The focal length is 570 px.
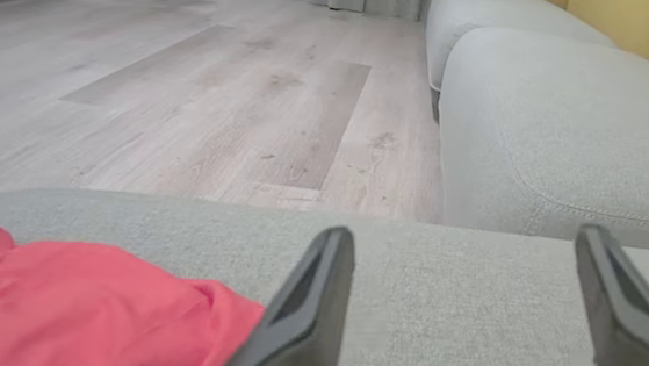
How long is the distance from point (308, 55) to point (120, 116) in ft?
3.294

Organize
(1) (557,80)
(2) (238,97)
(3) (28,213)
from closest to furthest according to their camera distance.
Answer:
(3) (28,213), (1) (557,80), (2) (238,97)

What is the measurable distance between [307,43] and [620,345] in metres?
2.627

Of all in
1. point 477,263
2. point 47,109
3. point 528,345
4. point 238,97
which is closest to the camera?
point 528,345

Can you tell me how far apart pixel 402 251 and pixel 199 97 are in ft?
4.929

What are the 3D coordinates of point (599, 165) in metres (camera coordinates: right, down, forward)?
(0.315, -0.021, 0.610)

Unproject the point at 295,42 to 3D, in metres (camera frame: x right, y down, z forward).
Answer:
(-0.117, -0.621, 2.630)

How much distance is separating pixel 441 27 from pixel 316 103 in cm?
50.1

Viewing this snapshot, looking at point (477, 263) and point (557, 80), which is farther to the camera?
point (557, 80)

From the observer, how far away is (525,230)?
58.3cm

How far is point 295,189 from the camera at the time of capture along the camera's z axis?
4.217 feet

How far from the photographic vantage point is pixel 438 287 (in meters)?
0.330

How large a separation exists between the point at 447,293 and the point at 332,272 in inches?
9.75

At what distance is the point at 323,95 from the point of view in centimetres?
193.1

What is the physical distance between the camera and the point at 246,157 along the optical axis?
1.427 m

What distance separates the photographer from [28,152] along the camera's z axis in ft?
4.416

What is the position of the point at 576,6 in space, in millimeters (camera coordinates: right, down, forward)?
(1119, -804, 2399)

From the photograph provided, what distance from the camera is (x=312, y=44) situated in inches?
101.80

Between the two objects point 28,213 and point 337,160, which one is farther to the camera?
point 337,160

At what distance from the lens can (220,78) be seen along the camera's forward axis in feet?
6.524

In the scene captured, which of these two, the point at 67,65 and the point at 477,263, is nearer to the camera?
the point at 477,263

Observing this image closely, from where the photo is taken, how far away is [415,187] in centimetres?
134.8

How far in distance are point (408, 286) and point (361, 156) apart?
117.1 cm
